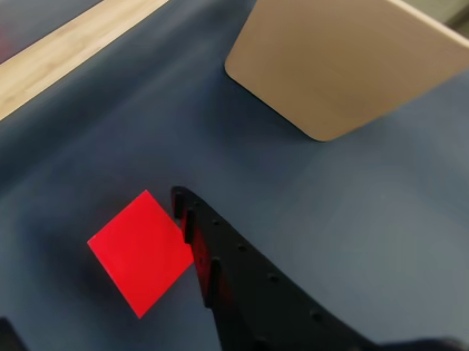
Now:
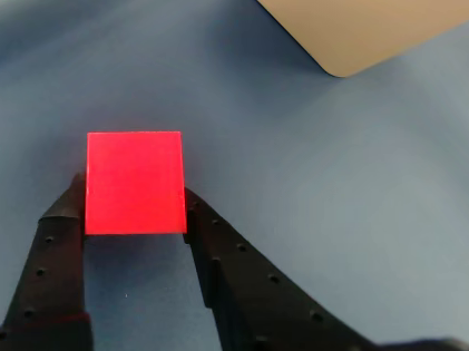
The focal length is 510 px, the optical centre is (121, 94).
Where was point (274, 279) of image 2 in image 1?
on the gripper
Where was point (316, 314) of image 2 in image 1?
on the gripper
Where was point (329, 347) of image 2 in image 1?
on the gripper
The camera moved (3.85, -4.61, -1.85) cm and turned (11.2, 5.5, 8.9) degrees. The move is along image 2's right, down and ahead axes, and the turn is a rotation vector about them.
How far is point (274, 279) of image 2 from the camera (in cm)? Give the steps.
In image 1: it moves with the camera, so can't triangulate
Estimated depth ≈ 9.3 cm
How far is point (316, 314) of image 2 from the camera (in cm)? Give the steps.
In image 1: it moves with the camera, so can't triangulate
Estimated depth ≈ 7.9 cm
